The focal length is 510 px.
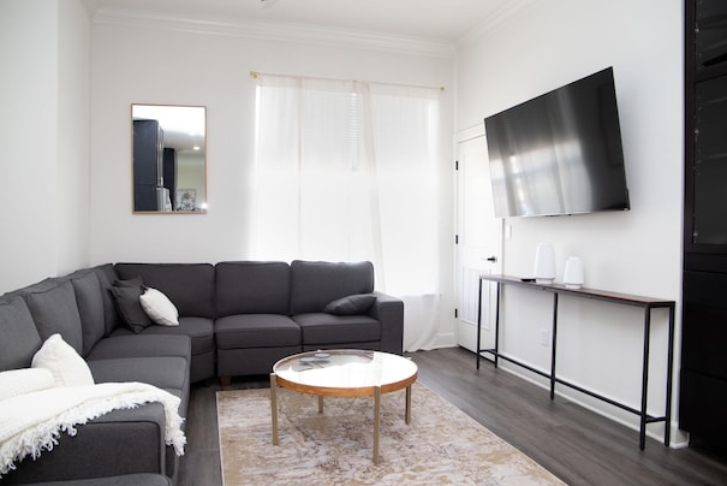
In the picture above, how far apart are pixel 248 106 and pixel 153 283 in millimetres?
1776

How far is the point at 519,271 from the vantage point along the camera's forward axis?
4.21 m

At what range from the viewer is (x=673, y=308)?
9.09 feet

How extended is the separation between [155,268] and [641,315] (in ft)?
11.7

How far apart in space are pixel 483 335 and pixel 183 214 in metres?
2.93

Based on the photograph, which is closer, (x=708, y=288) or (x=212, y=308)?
(x=708, y=288)

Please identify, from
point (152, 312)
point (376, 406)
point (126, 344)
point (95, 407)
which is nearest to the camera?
point (95, 407)

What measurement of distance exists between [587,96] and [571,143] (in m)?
0.31

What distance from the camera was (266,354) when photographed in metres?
3.85

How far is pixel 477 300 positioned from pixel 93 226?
348 cm

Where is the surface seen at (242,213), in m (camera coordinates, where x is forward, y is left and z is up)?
(4.65, 1.11, 0.27)

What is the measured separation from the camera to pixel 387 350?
4.11m

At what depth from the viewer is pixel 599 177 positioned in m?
3.17

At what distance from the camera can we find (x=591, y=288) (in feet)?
11.2

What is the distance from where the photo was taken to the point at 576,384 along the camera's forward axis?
3.55 m

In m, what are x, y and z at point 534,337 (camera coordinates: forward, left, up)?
(4.05, -1.35, -0.75)

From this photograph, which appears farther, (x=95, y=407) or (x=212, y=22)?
(x=212, y=22)

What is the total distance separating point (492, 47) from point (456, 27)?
1.35 ft

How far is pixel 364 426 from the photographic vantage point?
3036 mm

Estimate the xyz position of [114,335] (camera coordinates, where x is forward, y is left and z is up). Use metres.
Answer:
(3.47, 1.69, -0.62)

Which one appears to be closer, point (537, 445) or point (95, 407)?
point (95, 407)

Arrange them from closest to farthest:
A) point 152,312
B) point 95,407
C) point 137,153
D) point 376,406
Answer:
point 95,407
point 376,406
point 152,312
point 137,153

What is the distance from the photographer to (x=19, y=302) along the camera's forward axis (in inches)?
85.7
